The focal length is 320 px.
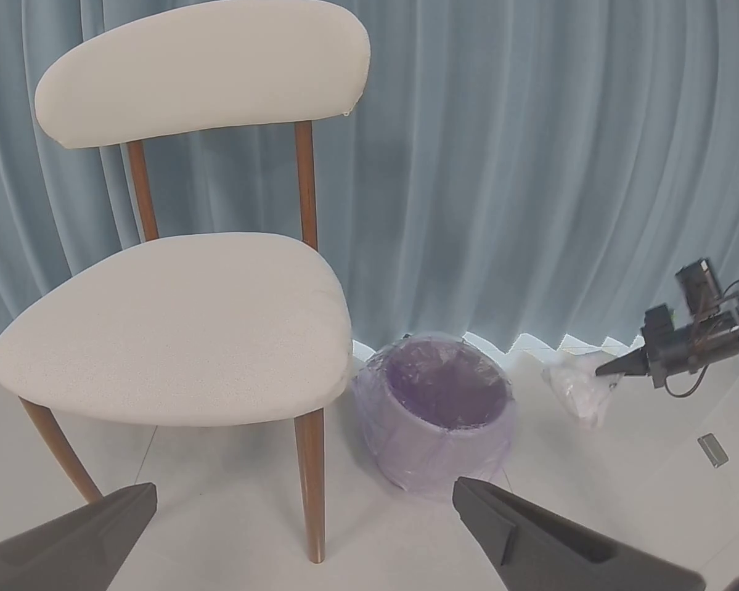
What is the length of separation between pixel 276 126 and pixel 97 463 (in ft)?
2.710

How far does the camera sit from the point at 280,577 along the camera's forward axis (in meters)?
0.396

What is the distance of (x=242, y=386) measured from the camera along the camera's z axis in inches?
8.48

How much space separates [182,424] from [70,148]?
0.451 meters

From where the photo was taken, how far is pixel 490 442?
17.62 inches

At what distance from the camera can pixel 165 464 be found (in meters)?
0.528

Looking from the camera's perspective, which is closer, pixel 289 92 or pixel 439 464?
pixel 289 92

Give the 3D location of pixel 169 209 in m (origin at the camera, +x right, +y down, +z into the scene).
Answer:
(-0.415, -0.197, 0.590)

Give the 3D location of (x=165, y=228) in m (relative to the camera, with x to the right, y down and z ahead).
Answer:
(-0.427, -0.154, 0.592)

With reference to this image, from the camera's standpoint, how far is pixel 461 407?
1.923ft

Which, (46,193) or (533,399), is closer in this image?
(46,193)

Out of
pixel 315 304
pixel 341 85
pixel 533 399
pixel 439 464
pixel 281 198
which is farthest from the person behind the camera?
pixel 533 399

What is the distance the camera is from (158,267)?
1.185ft

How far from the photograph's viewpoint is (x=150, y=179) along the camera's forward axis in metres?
0.528

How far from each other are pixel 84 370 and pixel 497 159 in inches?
29.63

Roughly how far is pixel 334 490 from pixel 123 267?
21.56 inches

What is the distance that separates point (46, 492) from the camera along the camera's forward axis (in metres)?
0.368

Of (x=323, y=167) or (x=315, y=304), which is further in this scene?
(x=323, y=167)

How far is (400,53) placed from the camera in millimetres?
528

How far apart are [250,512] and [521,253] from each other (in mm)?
862

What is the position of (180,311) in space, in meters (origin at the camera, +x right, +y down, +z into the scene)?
(-0.186, 0.013, 0.283)

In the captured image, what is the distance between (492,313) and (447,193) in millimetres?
385

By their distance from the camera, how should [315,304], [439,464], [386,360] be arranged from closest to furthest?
1. [315,304]
2. [439,464]
3. [386,360]
